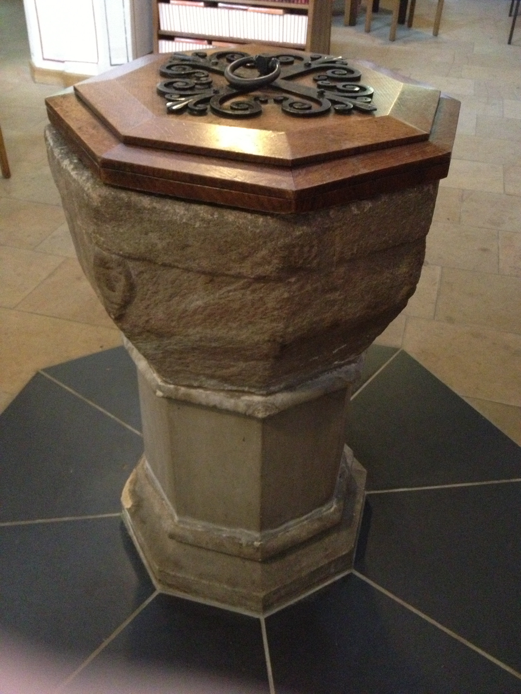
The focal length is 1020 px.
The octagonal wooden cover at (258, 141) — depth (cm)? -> I'd say 174.0 cm.
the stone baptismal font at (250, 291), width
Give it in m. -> I'd estimate 0.578 m.
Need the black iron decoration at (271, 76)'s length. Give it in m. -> It measures roughly 0.409 m.
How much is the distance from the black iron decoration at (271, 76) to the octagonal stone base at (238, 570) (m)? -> Best guess: 1.068 m.
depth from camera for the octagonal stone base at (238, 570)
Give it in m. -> It's roughly 2.264 m from the lens.
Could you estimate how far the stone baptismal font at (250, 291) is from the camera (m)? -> 1.767 m, roughly.
